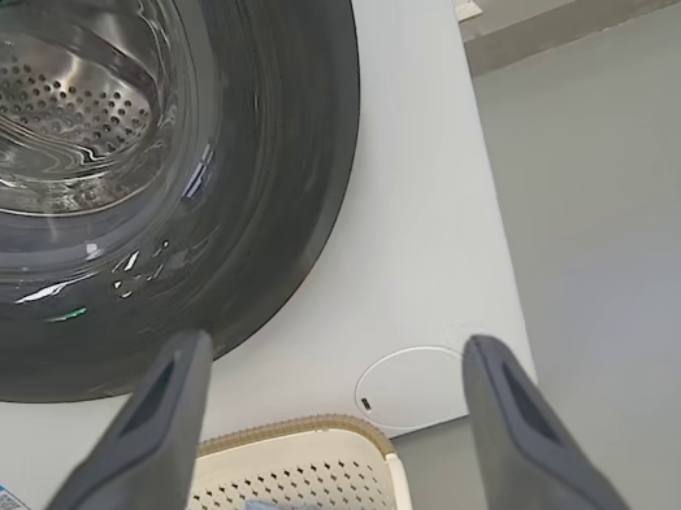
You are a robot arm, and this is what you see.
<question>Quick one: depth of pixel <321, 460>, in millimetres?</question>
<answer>518</answer>
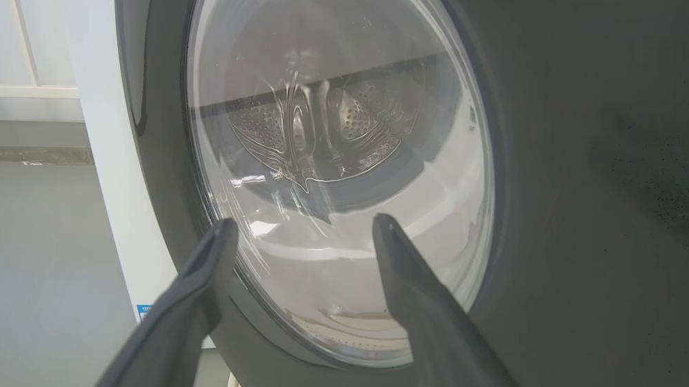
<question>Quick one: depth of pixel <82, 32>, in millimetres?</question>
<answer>315</answer>
